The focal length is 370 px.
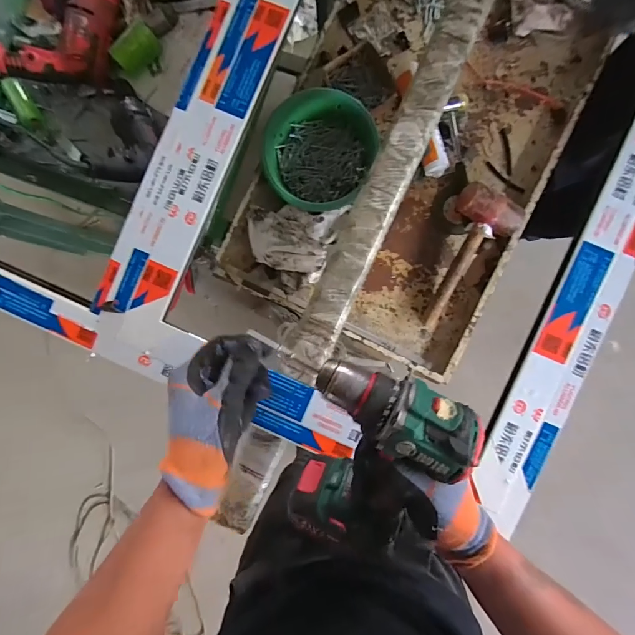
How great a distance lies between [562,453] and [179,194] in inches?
80.43

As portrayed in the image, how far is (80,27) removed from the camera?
65.5cm

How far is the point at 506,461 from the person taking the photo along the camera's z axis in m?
0.483

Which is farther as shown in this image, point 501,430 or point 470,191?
point 470,191

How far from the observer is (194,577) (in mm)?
1454

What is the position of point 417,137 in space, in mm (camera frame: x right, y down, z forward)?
(148, -267, 547)

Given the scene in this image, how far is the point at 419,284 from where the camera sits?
2.570 feet

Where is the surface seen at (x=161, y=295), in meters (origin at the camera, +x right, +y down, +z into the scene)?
(-0.209, -0.030, 0.495)

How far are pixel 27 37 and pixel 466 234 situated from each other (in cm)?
96.1

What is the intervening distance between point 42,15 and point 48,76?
0.146m

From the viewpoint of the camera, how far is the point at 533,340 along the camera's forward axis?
1.608 feet

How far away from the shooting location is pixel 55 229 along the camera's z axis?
3.045ft

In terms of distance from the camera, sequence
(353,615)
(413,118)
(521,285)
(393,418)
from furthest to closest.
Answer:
(521,285), (413,118), (353,615), (393,418)

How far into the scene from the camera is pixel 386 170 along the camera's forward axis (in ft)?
1.808

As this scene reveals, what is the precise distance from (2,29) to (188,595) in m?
1.783

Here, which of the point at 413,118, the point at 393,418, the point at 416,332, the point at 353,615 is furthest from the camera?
the point at 416,332

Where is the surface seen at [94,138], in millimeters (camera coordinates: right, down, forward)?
(-442, -355, 731)

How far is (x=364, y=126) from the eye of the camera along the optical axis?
2.400 ft

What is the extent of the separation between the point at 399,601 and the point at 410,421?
0.249 m

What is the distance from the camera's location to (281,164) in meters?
0.764

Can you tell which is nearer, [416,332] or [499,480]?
[499,480]

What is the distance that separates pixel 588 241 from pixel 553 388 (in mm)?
195

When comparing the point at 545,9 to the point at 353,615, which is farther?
the point at 545,9
